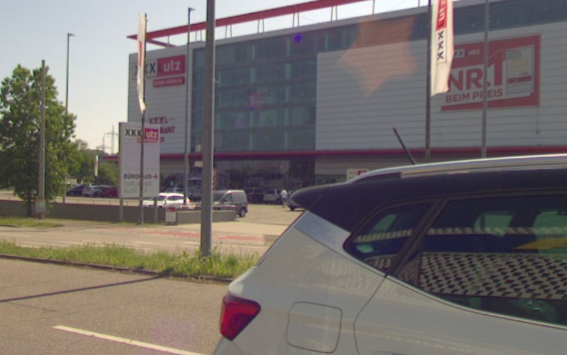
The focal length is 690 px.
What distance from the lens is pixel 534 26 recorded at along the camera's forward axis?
8441 centimetres

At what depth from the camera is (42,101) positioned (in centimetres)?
4481

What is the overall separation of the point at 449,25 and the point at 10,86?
97.5 feet

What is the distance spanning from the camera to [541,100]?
8391cm

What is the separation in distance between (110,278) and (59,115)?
3650 centimetres

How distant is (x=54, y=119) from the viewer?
43.7m

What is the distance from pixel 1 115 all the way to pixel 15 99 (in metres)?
1.67

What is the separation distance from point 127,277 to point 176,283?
1.14 m

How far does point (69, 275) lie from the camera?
1086cm

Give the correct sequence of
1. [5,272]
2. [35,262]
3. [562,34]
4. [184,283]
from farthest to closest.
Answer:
[562,34], [35,262], [5,272], [184,283]

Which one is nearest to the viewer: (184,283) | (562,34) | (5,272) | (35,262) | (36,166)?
(184,283)

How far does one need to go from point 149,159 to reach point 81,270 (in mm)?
28991

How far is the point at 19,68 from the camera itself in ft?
146

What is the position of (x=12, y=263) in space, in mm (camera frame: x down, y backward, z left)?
(1608, -12730, 5235)

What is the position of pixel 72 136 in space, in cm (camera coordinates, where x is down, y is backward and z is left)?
(-265, -4468, 1417)

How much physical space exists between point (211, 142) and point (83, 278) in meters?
3.04

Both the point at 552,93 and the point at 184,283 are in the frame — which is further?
the point at 552,93

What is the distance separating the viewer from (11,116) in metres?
44.2

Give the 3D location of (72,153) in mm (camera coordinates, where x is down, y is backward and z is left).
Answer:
(-1536, -44766, 14178)

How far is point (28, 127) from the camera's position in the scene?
42737 mm

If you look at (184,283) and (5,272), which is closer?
(184,283)

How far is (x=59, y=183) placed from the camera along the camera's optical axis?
4588 cm
